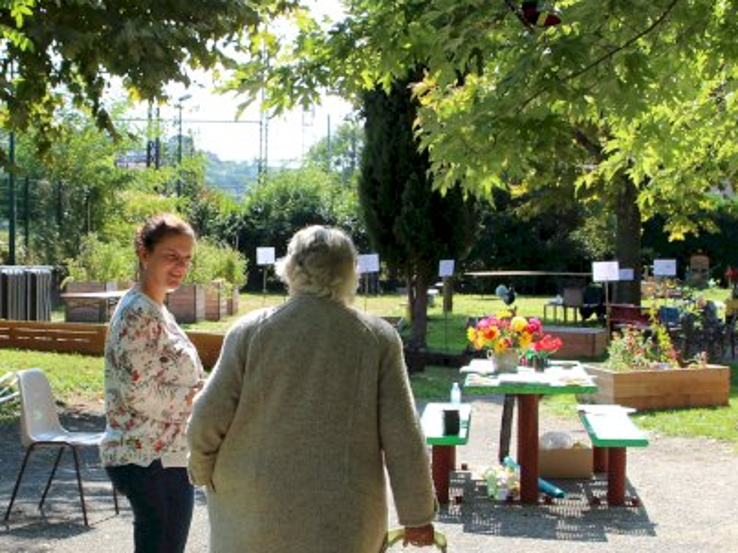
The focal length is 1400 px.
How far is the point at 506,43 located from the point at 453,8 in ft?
1.03

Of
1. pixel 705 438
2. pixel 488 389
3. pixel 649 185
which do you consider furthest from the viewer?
pixel 705 438

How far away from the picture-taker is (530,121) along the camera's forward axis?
5063mm

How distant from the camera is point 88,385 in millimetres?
15756

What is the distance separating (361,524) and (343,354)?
1.63 feet

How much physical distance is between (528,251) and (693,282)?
11.8 meters

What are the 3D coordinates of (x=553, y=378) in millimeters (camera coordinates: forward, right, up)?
(9379, 1220, -678)

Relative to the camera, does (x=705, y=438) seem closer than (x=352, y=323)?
No

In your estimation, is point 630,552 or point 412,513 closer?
point 412,513

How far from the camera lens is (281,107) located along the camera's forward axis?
20.4 feet

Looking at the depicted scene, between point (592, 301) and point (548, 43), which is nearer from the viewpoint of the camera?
point (548, 43)

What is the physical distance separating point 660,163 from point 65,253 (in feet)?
80.0

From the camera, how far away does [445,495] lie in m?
9.15

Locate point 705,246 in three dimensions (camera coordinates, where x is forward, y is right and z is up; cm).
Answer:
(3585, 839, 73)

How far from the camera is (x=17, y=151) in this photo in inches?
1392

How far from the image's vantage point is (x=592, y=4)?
519 cm

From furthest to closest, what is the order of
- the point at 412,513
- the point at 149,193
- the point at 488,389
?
the point at 149,193 > the point at 488,389 > the point at 412,513

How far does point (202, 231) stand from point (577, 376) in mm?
28137

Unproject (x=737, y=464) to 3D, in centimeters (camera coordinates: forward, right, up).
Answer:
(1118, 288, -148)

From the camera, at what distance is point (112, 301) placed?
75.8ft

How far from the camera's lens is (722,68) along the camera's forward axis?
6121 millimetres

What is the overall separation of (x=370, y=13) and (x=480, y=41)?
75 centimetres

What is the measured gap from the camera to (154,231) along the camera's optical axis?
497 centimetres
